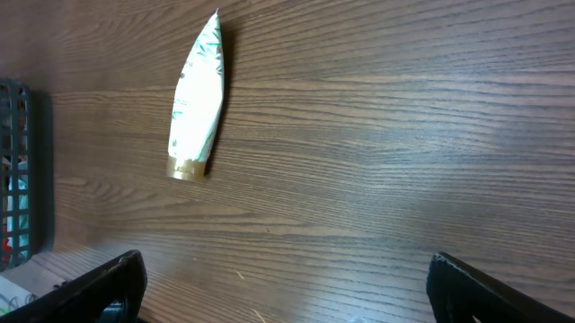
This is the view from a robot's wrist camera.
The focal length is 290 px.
- viewer distance to point (x=92, y=33): 0.524 m
- viewer distance to point (x=261, y=19): 0.362 m
- farther object (point (x=103, y=238) | point (x=266, y=163)): point (x=103, y=238)
- point (x=55, y=196) observed depth: 0.578 m
- point (x=172, y=161) camera distance: 0.372 m
- true distance point (x=55, y=196) to point (x=172, y=161): 0.384 m
- distance between point (x=105, y=43) and point (x=92, y=33): 0.045 m
- viewer distance to point (x=105, y=43): 0.507 m
